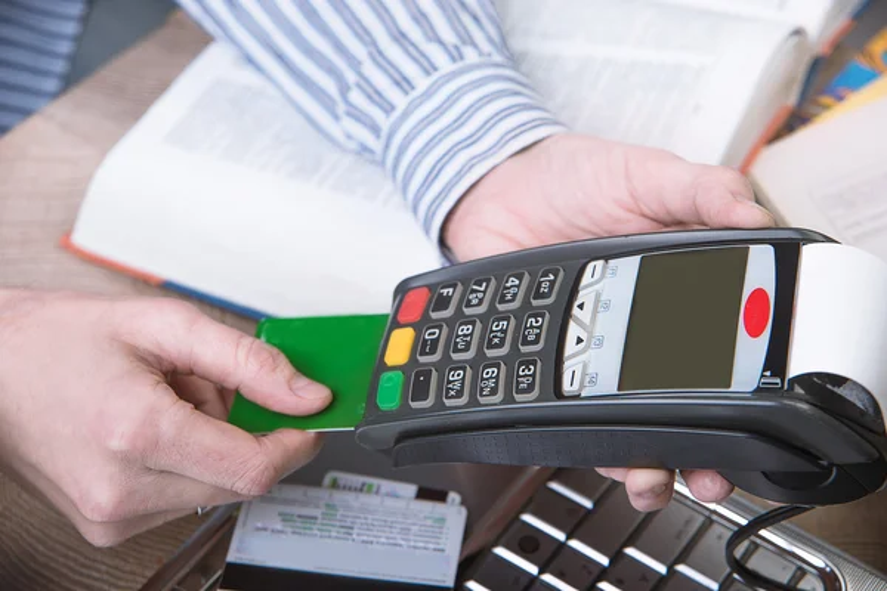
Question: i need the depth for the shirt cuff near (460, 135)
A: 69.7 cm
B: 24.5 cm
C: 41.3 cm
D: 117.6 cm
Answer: A

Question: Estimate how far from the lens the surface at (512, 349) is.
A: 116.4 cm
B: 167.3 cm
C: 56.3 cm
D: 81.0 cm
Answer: C

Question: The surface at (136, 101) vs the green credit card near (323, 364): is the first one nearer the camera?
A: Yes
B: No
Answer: B

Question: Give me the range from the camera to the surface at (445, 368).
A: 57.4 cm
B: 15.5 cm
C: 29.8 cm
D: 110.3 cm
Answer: A

